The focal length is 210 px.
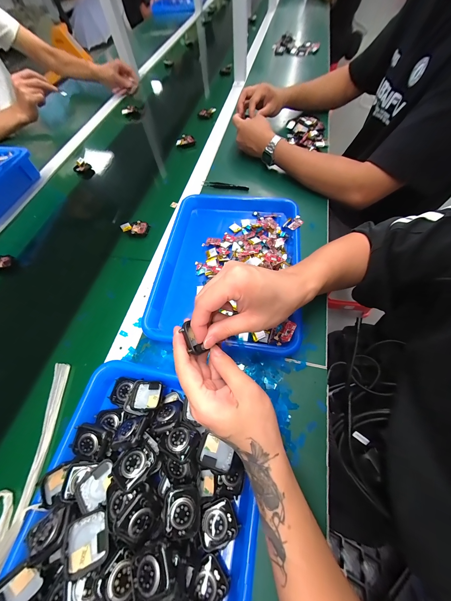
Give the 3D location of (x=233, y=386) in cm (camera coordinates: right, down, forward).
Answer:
(0.8, 8.4, 20.8)

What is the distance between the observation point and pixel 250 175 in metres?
0.545

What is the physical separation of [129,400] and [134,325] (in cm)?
12.4

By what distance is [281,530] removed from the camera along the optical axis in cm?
18.0

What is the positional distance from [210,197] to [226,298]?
351mm

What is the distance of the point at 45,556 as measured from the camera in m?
0.208

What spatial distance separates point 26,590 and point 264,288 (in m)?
0.370

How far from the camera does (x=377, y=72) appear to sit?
1.805 feet

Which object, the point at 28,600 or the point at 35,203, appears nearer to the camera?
the point at 28,600

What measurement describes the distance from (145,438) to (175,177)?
4.218 ft

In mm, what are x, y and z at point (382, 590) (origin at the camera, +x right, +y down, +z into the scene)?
(384, 709, 520)

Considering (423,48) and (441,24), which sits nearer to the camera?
(441,24)

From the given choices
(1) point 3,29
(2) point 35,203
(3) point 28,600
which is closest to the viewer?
(3) point 28,600

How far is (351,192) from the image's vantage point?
0.438 m

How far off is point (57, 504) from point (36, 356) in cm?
83.1

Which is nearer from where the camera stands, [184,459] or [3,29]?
[184,459]

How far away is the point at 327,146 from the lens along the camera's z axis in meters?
0.558

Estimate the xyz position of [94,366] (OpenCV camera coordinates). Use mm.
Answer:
(-287, 145, 468)

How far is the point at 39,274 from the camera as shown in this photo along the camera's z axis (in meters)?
0.844

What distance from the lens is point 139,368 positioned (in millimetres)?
308

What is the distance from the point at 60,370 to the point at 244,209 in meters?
0.450

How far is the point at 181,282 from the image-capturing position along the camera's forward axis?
1.312 ft

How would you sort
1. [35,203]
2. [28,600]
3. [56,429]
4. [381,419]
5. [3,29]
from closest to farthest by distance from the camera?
[28,600]
[56,429]
[381,419]
[35,203]
[3,29]
